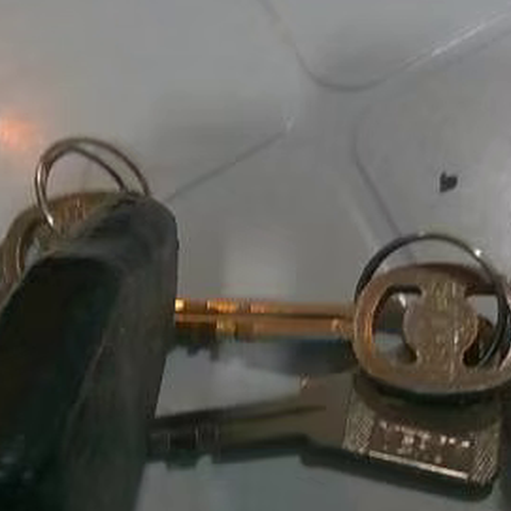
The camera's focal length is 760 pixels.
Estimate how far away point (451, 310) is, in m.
0.11
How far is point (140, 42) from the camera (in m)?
0.16
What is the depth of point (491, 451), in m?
0.10
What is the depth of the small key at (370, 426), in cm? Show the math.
Real size ≈ 4.1 cm
Edges: (205, 409), (501, 441)
Size in pixels = √((501 − 205)² + (441 − 409)²) = 298 px
Distance = focal length × real size / size in pixels = 760 × 4.1 / 298 = 10.5 cm
